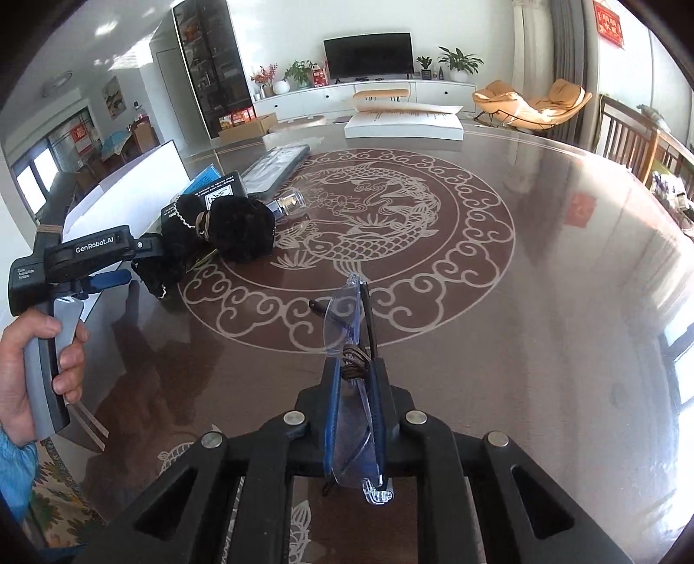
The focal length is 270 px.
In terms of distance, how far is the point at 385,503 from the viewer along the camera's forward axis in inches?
3.90

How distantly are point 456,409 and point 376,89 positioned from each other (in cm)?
286.4

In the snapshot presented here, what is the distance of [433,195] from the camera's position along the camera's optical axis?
0.25 m

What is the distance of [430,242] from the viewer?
0.679ft

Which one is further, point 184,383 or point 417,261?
point 417,261

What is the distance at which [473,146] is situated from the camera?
341 mm

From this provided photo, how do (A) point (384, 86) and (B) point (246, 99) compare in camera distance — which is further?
(B) point (246, 99)

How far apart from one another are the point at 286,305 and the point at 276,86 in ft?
10.55

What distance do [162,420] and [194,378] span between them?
42mm

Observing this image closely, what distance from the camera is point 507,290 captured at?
0.17 m

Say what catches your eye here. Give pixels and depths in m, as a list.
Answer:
- table (541, 269): 0.175 m

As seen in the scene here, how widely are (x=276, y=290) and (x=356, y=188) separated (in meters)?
0.15

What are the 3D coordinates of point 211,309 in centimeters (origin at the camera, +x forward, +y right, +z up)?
(19.4, -11.3, -0.9)

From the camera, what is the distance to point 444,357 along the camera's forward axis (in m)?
0.14

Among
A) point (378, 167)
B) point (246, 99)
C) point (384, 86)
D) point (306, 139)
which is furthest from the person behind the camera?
point (246, 99)

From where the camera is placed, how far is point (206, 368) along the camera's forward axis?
0.524 feet

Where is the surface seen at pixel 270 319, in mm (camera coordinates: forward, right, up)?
(179, -56, -15)

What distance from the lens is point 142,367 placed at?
0.16m
